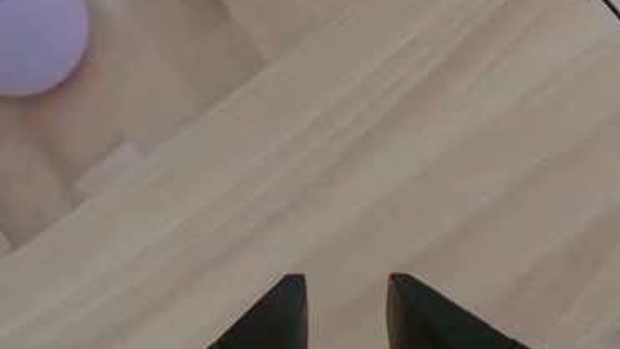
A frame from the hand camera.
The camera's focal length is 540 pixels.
[request] If you measured straight from the spot at (502, 40) to the shelf at pixel (443, 184) with a ruler, what would you get in centimetres? A rough figure will do. Leave out the unit.
[reply] 7
[request] If you measured straight from the spot at (188, 91) to the spot at (452, 298) with a ruler, what would you get in centimetres? A rough figure will do. Leave out the unit.
[reply] 18
[request] If you measured straight from the spot at (597, 39) to the spot at (194, 52) with a ruler, what would you get in centimetres? A rough figure will do. Leave out the unit.
[reply] 21
[request] If you measured straight from the spot at (381, 204) to the spot at (162, 207) with a ruler, what would you get in centimetres? A rough figure will do. Leave out the unit.
[reply] 10
